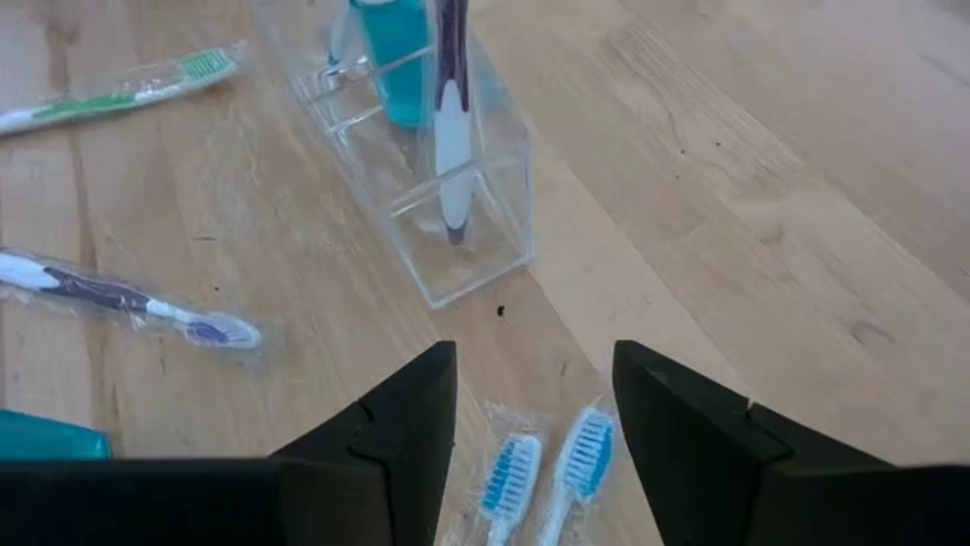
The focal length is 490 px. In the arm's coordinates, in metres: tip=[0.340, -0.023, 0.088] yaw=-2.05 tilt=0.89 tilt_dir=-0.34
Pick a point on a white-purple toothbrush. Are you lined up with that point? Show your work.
White-purple toothbrush: at (452, 123)
Where the gripper would land if lowered vertically: (553, 439)
Gap right in the image ≈ -0.029 m
Gap up in the image ≈ 0.103 m
Image right, in the arm's axes = (cos(yaw), sin(yaw)) = (cos(-2.05), sin(-2.05)) = (-0.461, -0.887)
Image up, in the arm's axes = (-sin(yaw), cos(yaw)) = (0.887, -0.461)
Move = gap right × image right + gap up × image up = -0.029 × (-0.461, -0.887) + 0.103 × (0.887, -0.461) = (0.105, -0.022) m
Target = tip + move = (0.340, -0.023) + (0.105, -0.022) = (0.445, -0.045) m
Length of the move = √(0.105² + (-0.022)²) = 0.107 m
Lined up (within 0.02 m)? 0.107 ≥ 0.02, so no
